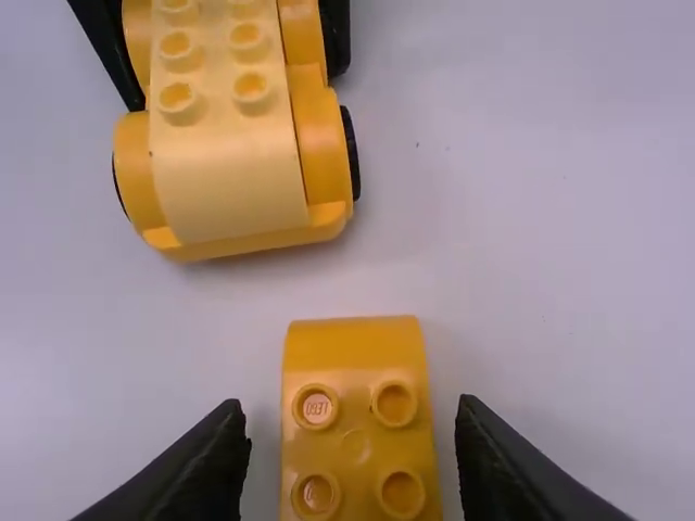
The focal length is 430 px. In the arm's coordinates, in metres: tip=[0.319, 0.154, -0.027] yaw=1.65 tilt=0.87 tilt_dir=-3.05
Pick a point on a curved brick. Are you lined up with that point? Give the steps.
Curved brick: pixel (356, 358)
Where the gripper would land if it went straight down: (351, 421)
Offset right in the picture ≈ 0.001 m
Offset up in the picture ≈ 0.012 m
Picture right, in the arm's axes = (cos(yaw), sin(yaw)) = (cos(1.65), sin(1.65)) = (-0.079, 0.997)
Picture up, in the arm's axes = (-sin(yaw), cos(yaw)) = (-0.997, -0.079)
Move = offset right * picture right + offset up * picture up = 0.001 * (-0.079, 0.997) + 0.012 * (-0.997, -0.079) = (-0.012, 0.000) m
New position = tip + move = (0.319, 0.154) + (-0.012, 0.000) = (0.307, 0.154) m
Distance to move = sqrt((-0.012)^2 + 0.000^2) = 0.012 m
Lined up (within 0.02 m)? 0.012 < 0.02, so yes
